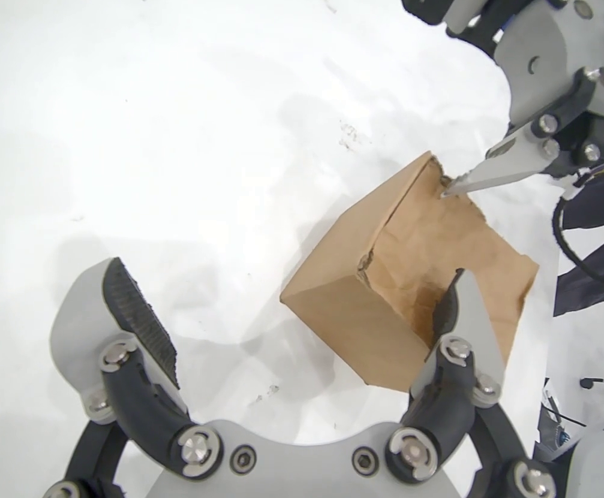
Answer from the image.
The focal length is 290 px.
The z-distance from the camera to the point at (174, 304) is 14.3 cm.
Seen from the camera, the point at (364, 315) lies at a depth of 12.0 cm.
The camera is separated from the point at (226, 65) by 19.6 cm.
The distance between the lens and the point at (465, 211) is 13.7 cm.
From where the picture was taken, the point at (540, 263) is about 30.4 cm away.
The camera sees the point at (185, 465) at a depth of 5.2 cm.
